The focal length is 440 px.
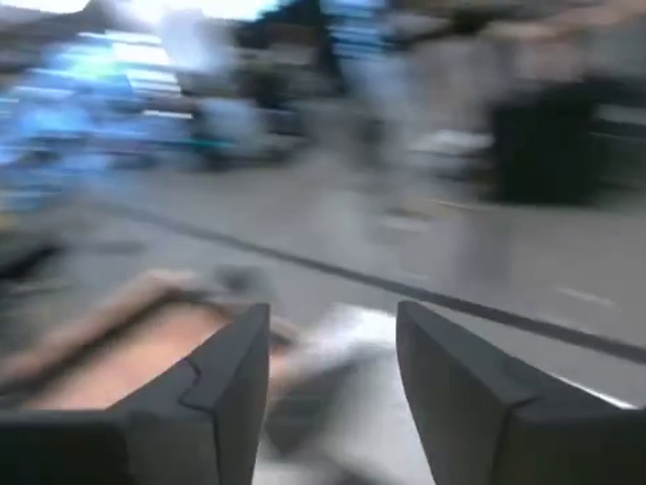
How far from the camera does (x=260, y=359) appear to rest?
0.276 feet

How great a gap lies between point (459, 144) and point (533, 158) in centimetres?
39.3

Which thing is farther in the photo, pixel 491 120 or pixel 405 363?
pixel 491 120

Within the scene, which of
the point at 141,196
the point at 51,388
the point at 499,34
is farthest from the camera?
the point at 141,196

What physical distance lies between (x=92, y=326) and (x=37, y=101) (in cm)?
339.8

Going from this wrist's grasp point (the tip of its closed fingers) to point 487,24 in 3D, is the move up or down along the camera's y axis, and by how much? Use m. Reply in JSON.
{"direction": "up", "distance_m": 1.074}

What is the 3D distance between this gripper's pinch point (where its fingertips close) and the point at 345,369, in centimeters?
19.0

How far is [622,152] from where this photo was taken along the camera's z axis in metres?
2.22

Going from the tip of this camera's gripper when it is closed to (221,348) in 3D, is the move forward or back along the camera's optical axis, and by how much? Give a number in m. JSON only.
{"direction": "back", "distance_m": 0.034}

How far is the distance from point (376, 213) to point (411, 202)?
21.8 centimetres

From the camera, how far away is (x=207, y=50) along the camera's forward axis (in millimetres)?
3353

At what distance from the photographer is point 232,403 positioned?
0.211 ft

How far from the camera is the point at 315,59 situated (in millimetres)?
3227

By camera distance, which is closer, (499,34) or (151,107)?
(499,34)

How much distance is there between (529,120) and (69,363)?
2214mm

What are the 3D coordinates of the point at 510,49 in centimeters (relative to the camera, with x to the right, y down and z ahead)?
(90.1, -93.1, 216.3)

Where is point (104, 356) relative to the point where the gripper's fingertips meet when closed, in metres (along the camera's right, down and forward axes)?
(-0.329, 0.150, 0.517)

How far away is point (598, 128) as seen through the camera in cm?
219.2

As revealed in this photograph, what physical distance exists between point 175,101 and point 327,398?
3.67 metres

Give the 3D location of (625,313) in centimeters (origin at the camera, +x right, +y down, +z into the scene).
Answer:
(100.4, 23.6, 151.2)

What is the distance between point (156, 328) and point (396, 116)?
244.3 cm

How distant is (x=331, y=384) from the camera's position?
27.9cm

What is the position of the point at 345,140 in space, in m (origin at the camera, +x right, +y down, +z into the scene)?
(0.160, -0.764, 3.316)

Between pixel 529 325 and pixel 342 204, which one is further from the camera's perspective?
pixel 342 204

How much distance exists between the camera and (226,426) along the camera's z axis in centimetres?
6.2

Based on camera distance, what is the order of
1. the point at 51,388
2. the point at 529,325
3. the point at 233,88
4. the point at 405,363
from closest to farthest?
the point at 405,363, the point at 51,388, the point at 529,325, the point at 233,88

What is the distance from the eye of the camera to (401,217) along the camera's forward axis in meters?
2.56
